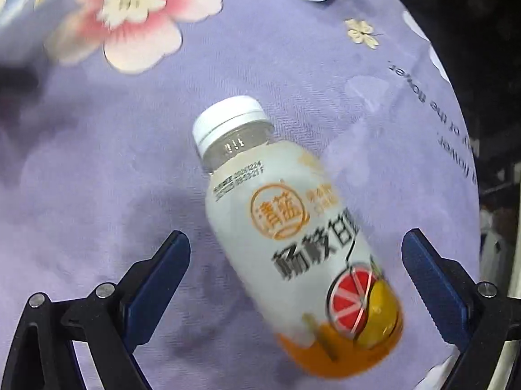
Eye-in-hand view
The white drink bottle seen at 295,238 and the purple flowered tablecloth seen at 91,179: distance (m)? 0.127 metres
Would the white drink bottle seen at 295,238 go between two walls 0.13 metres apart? Yes
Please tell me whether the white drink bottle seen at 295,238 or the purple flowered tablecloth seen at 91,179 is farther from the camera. The purple flowered tablecloth
